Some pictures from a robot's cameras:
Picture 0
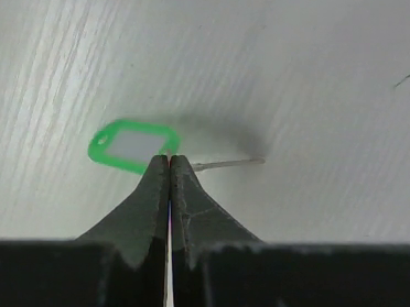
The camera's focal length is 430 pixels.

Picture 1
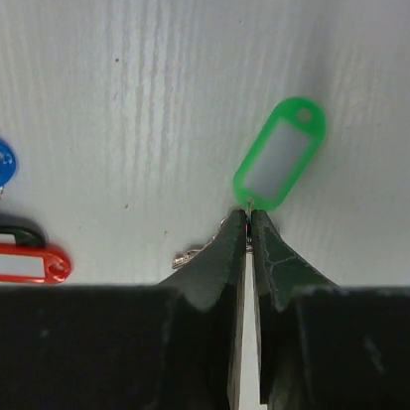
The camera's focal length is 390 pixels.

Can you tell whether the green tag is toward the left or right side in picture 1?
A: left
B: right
B
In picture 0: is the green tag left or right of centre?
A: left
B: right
A
